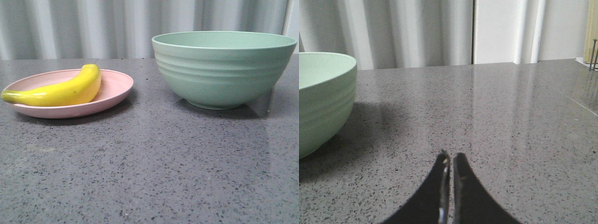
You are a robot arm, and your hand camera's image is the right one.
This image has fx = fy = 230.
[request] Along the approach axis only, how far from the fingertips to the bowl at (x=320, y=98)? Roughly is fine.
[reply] 11 cm
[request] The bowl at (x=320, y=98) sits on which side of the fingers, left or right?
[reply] left
